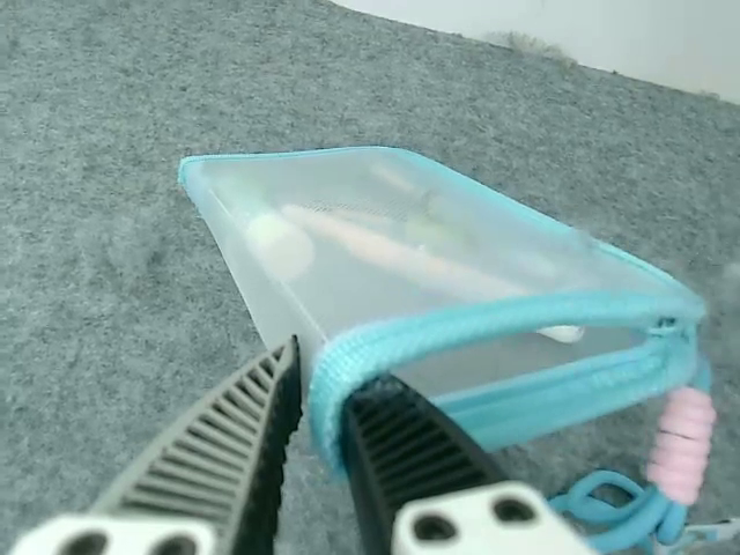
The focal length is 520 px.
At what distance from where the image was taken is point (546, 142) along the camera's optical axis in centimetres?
32.4

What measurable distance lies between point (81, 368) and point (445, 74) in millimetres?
274

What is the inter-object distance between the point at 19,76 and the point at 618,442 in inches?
13.97

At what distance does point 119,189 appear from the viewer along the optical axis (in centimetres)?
25.6

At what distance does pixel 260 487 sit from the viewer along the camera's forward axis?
0.288ft

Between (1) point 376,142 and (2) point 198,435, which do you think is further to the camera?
(1) point 376,142

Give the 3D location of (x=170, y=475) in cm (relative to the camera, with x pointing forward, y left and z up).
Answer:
(8.5, 3.2, -3.2)

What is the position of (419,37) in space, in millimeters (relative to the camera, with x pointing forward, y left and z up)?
(362, -35, 167)

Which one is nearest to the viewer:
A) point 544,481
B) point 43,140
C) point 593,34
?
point 544,481

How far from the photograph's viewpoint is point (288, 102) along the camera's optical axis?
1.009 ft

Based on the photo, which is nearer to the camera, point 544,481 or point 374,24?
point 544,481

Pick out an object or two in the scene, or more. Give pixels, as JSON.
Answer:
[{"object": "pouch", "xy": [486, 318]}]

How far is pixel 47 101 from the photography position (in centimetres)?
27.8

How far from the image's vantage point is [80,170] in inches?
10.14

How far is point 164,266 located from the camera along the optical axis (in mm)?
237

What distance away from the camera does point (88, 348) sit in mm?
211

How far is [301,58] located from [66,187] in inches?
6.33

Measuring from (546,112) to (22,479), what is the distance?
13.19 inches
